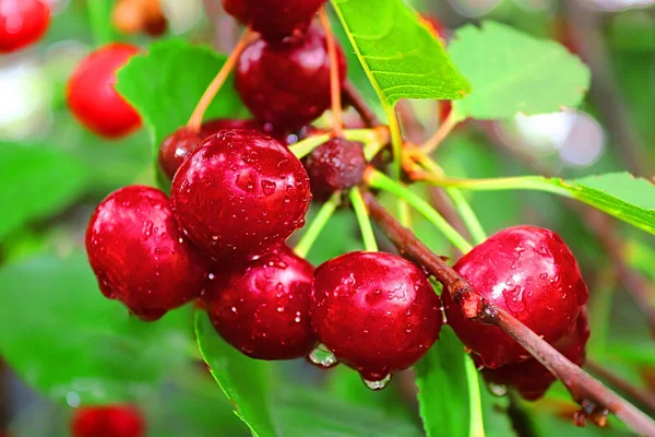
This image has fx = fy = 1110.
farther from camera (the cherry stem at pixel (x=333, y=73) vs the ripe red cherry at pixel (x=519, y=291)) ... The cherry stem
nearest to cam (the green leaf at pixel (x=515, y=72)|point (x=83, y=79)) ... The green leaf at pixel (x=515, y=72)
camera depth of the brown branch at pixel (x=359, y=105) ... 171 mm
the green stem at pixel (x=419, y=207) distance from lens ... 155 mm
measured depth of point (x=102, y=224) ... 146 mm
